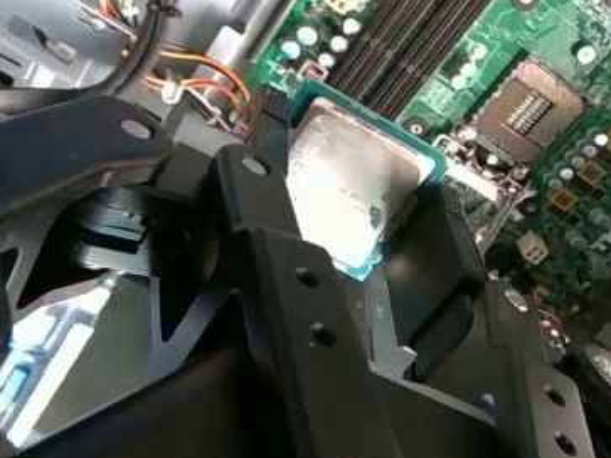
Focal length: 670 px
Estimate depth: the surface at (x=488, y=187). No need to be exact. 13 inches
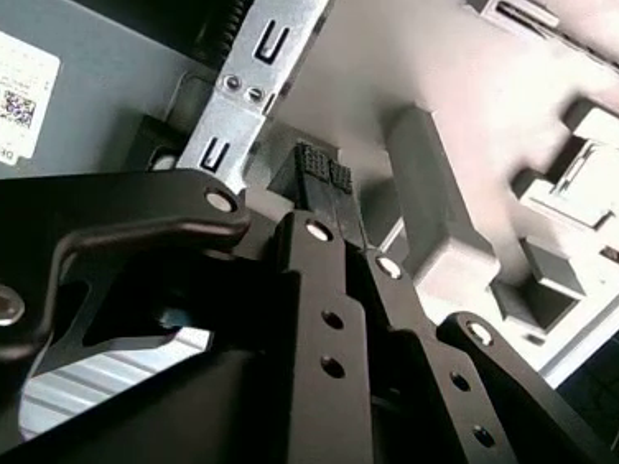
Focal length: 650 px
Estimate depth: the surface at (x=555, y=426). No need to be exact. 4 inches
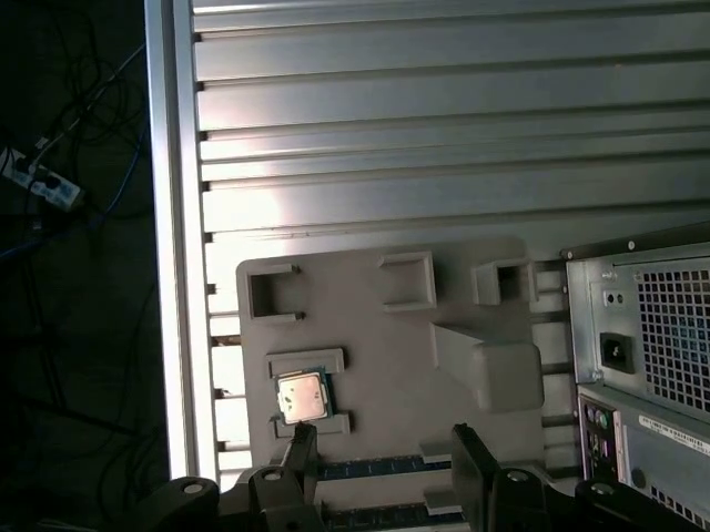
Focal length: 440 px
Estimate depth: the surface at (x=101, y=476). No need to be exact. 45 inches
